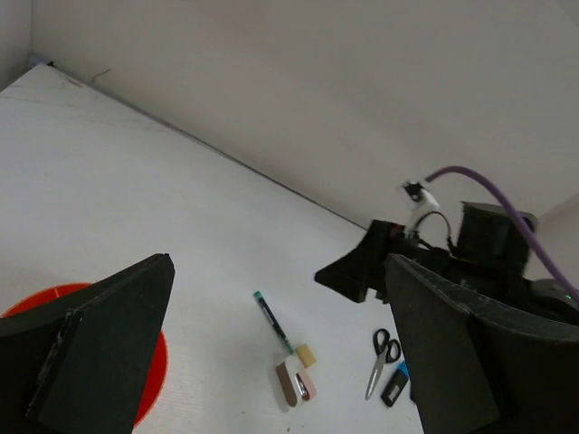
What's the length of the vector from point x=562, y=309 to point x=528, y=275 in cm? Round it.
70

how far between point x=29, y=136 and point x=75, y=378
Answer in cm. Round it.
55

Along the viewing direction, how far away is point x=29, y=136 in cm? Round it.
50

